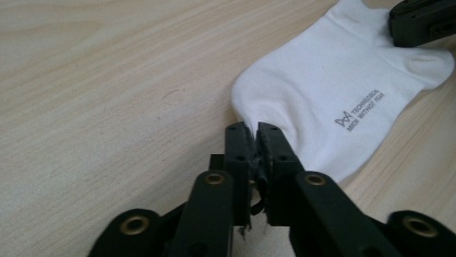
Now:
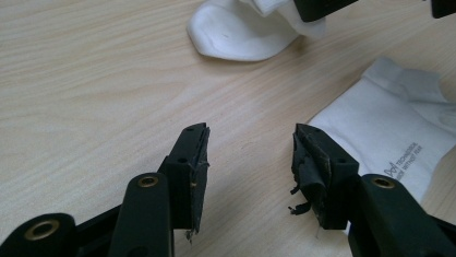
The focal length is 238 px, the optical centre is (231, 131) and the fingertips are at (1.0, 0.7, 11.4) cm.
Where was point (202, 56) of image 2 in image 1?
out of view
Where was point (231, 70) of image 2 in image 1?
[162, 9]
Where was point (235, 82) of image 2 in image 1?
[165, 22]
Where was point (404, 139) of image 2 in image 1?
[363, 86]
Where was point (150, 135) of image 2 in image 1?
[45, 82]
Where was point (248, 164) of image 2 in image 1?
[169, 115]
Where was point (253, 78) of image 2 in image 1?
[189, 17]
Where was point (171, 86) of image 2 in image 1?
[82, 26]
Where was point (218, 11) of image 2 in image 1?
out of view
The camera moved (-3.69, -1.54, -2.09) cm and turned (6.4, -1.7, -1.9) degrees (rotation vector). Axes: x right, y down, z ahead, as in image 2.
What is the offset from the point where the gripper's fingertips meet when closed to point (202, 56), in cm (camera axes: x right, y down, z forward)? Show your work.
Same point in image 1: out of view, so can't triangulate
Estimated depth ≈ 17.9 cm
Right of the camera = (x - centre x) · depth / focal length = (202 - 231) · 17.9 / 238 = -2.2 cm
Down from the camera = (y - centre y) · depth / focal length = (56 - 131) · 17.9 / 238 = -5.6 cm
Offset = (right, down, depth) - fingertips = (-2.2, -5.6, 17.9) - (1.0, 0.7, 11.4) = (-3.2, -6.3, 6.5) cm
Would closing now pinch that exact spot? no
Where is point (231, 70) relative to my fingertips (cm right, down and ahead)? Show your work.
Same point in image 1: (162, 9)
Lens distortion: small
With the camera's turn undone = (162, 9) rotated by (-6.4, 1.7, 1.9) degrees = (176, 40)
Shift in x = 176 - 231 = -55 px
Pixels from centre = 176 - 231 = -55 px
Depth = (focal length · move right - pixels from centre · move ahead) / shift = (238 · (-3.69) - (-55) · (-2.09)) / (-55) = (-878.22 - 114.95) / (-55) = -993.17 / (-55) = 18.1 cm
Right of the camera = (x - centre x) · depth / focal length = (231 - 231) · 18.1 / 238 = 0.0 cm
Down from the camera = (y - centre y) · depth / focal length = (70 - 131) · 18.1 / 238 = -4.6 cm
Offset = (right, down, depth) - fingertips = (0.0, -4.6, 18.1) - (1.0, 0.7, 11.4) = (-1.0, -5.3, 6.7) cm
Would closing now pinch that exact spot? no
